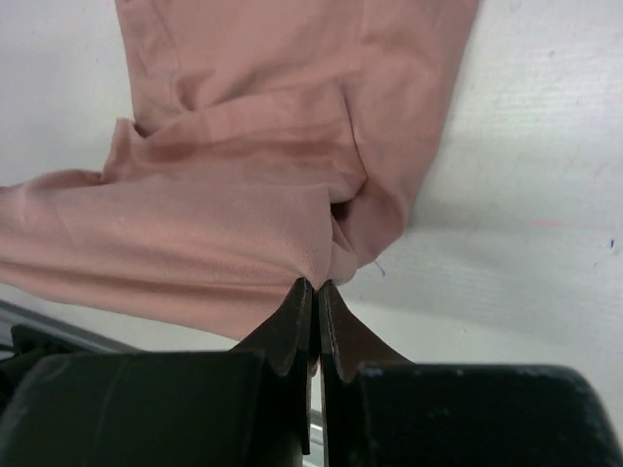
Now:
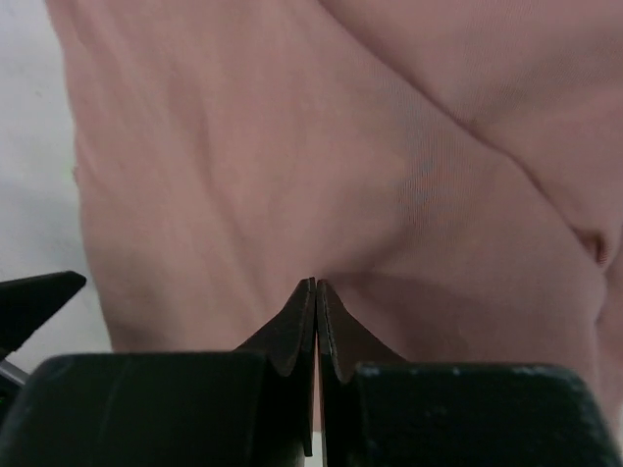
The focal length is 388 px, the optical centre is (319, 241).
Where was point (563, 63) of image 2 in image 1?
out of view
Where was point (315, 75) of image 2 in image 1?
out of view
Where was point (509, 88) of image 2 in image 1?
out of view
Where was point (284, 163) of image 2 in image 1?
[253, 33]
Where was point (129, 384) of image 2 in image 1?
on the gripper
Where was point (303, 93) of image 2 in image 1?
out of view
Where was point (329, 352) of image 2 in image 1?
on the gripper
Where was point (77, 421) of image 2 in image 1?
on the gripper
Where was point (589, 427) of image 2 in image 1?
on the gripper
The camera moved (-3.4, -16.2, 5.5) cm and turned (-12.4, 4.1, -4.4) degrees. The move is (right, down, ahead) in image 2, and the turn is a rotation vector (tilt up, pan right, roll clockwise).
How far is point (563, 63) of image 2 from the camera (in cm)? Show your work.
In image 1: out of view, so can't triangulate
Depth ≈ 12.1 cm
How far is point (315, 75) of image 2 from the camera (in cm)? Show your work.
In image 1: out of view, so can't triangulate
Depth ≈ 14.9 cm
